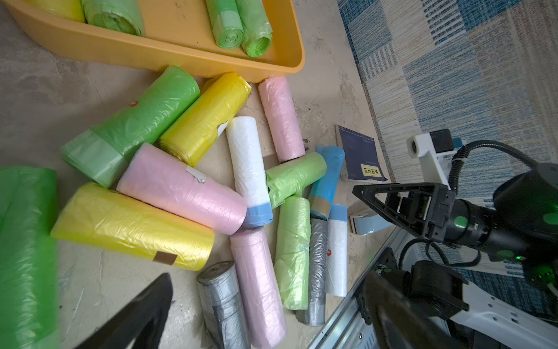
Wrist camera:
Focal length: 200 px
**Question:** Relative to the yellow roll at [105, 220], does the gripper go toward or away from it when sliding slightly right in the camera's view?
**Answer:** away from

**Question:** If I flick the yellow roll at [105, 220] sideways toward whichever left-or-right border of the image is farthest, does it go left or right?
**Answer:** right

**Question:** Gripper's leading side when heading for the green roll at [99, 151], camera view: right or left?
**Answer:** left

